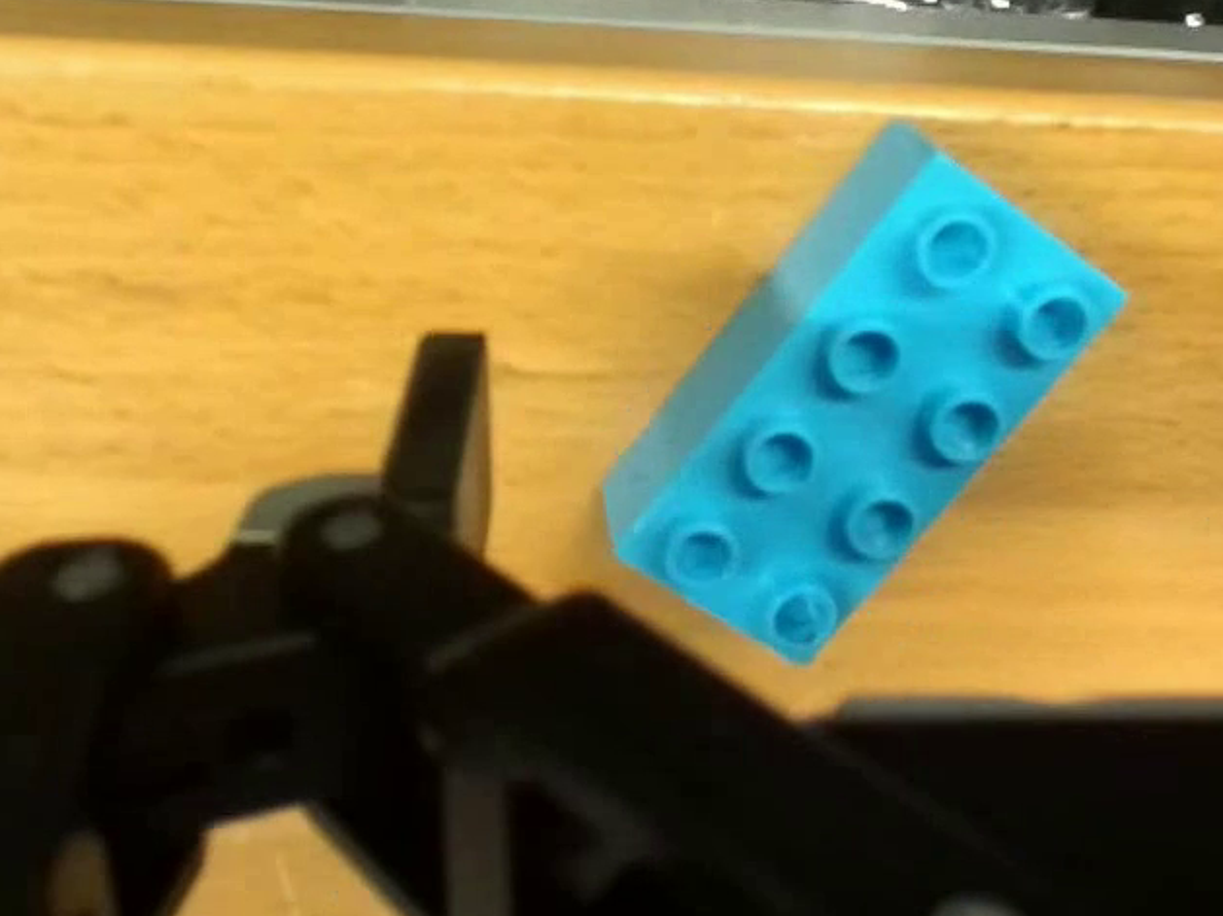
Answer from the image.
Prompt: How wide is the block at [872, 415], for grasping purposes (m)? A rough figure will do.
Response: 0.04 m

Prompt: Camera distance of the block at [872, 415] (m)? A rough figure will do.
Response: 0.19 m

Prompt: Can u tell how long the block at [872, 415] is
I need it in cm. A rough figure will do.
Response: 7 cm

